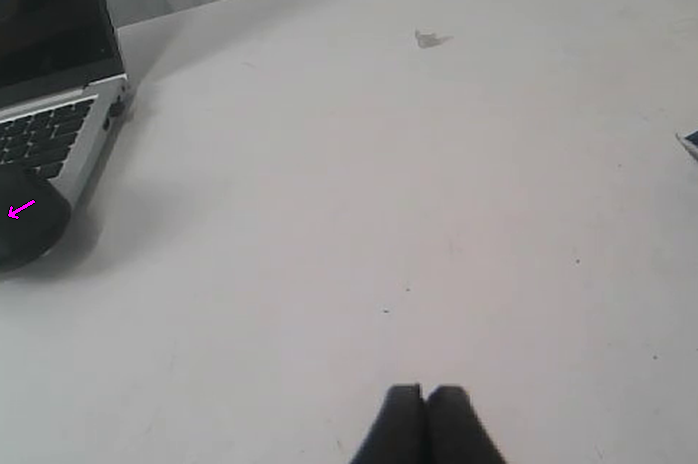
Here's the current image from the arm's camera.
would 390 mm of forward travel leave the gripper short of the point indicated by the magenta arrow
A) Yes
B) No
B
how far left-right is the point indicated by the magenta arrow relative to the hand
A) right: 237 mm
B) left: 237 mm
B
